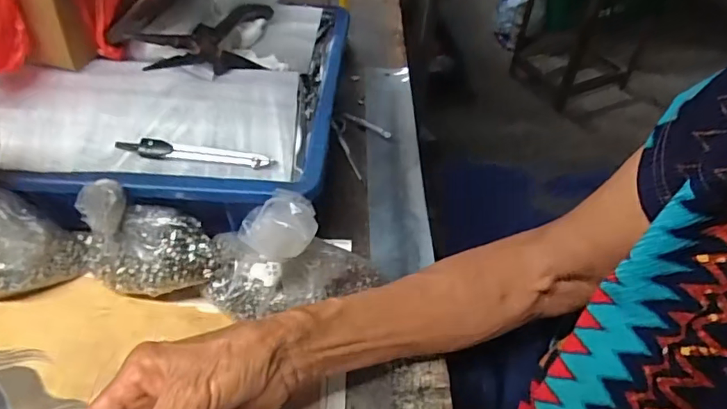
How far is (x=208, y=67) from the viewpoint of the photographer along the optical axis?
0.405 meters

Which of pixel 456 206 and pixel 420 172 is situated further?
pixel 456 206

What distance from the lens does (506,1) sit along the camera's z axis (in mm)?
1853

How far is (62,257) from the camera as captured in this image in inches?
15.30

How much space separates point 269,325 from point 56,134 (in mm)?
240

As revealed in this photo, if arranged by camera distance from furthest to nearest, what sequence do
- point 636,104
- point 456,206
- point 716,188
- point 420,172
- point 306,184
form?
1. point 636,104
2. point 456,206
3. point 420,172
4. point 306,184
5. point 716,188

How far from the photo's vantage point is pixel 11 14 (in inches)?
14.56

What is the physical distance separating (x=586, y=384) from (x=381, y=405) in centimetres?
12.9

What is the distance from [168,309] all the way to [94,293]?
0.198 ft

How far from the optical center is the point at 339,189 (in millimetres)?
459

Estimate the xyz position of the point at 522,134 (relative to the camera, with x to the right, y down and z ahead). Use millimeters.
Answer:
(491, -216, 1551)

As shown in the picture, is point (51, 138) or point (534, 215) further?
point (534, 215)

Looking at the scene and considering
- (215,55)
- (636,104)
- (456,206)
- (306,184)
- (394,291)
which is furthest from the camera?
(636,104)

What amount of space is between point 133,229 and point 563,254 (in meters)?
0.300

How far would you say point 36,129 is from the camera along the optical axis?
0.382m

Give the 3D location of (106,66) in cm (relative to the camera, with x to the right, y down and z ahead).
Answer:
(-21.2, -11.4, 41.3)

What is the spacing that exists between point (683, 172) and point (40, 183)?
0.414 meters

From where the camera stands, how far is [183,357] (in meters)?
0.262

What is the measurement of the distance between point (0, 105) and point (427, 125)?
1227 millimetres

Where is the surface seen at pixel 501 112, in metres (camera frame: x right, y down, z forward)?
(0.440, -0.294, 1.598)

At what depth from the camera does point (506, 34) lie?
1.870 metres

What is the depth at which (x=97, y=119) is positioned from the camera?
38.3 cm

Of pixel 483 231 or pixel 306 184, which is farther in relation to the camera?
pixel 483 231
